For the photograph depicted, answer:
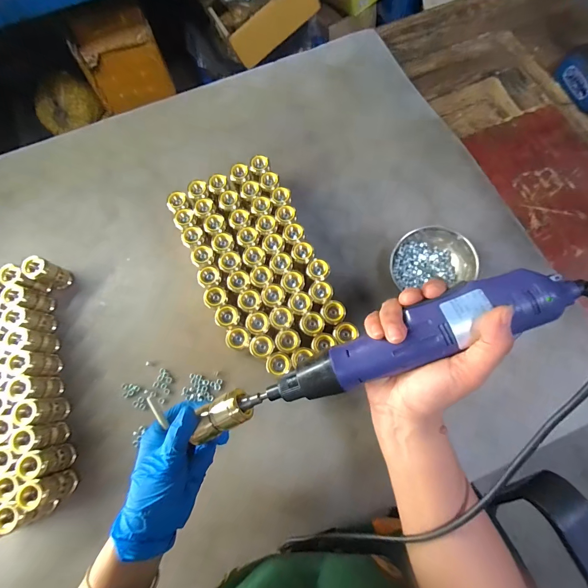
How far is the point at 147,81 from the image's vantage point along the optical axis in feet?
3.405

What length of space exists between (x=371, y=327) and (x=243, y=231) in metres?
0.270

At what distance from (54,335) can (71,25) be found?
1100mm

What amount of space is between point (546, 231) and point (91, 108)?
1526 mm

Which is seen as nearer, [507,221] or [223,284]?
[223,284]

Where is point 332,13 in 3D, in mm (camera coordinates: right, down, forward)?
(151, -1096, 1238)

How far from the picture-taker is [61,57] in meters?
1.078

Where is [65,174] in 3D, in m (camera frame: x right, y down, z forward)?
(-0.391, -0.205, 0.544)

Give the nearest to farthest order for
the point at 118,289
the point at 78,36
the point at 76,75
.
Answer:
the point at 118,289
the point at 78,36
the point at 76,75

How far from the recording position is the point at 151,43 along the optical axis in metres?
0.989

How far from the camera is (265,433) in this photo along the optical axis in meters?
0.434

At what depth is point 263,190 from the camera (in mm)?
482

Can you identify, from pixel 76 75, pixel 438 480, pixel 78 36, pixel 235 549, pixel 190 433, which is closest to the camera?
pixel 438 480

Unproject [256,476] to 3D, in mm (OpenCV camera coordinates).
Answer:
(-50, 245, 426)

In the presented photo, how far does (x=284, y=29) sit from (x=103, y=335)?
111.0cm

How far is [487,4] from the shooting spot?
0.675m

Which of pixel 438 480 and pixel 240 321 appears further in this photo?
pixel 240 321

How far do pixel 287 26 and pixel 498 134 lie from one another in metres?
0.842

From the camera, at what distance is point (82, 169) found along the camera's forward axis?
548mm

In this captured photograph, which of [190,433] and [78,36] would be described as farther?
[78,36]

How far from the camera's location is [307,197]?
0.528 metres

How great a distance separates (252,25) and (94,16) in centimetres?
53.8

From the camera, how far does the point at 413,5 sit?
117.4cm
